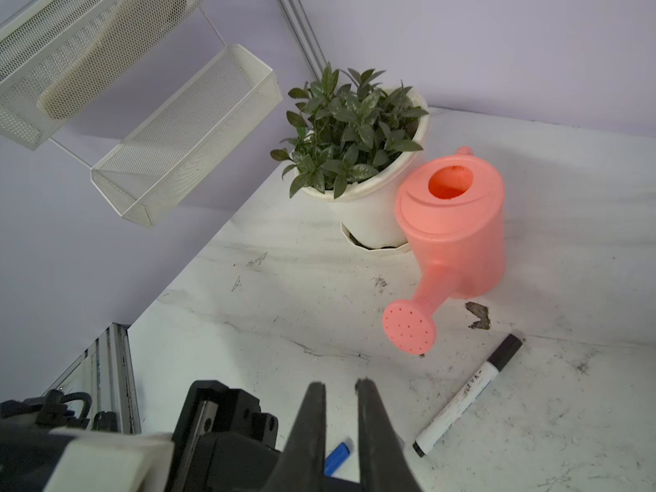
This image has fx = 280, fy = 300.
<question>Estimate how far from the lens the spot at pixel column 92, row 352 is.</question>
<answer>Approx. 0.624 meters.</answer>
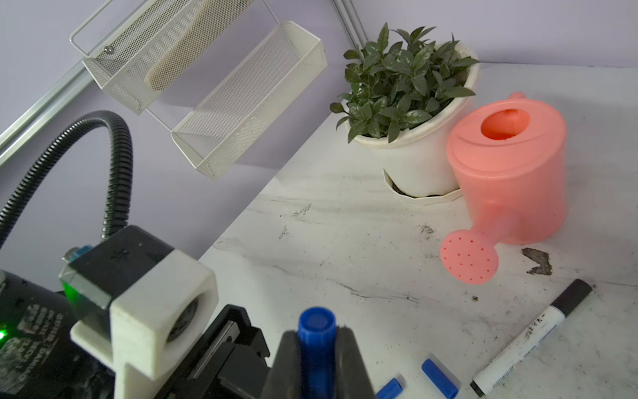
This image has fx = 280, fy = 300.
<question>Estimate how far from the lens the spot at pixel column 517, row 346 is.</question>
<answer>Approx. 0.258 meters.</answer>
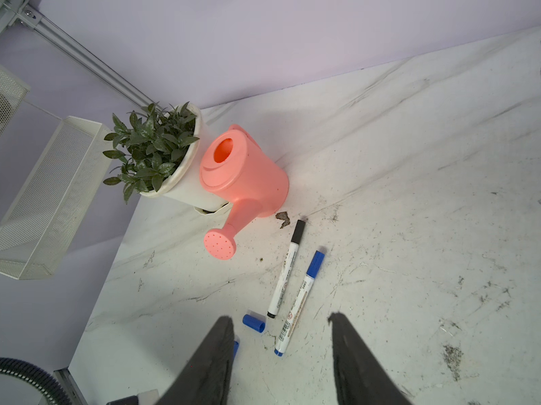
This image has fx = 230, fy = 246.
<question>Estimate how far from the lens the spot at pixel column 85, row 58 is.</question>
<answer>Approx. 0.599 meters.</answer>
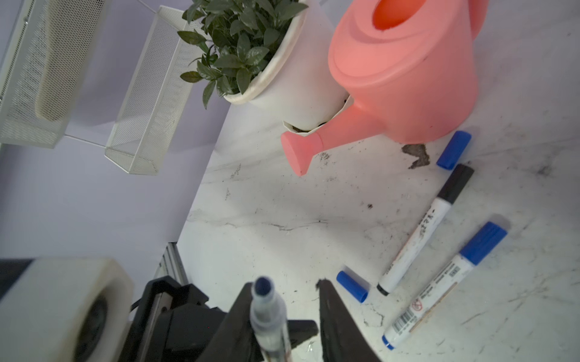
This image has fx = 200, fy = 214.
<question>Estimate how far from the lens the spot at pixel column 492, row 259 is.</question>
<answer>Approx. 0.164 meters.</answer>
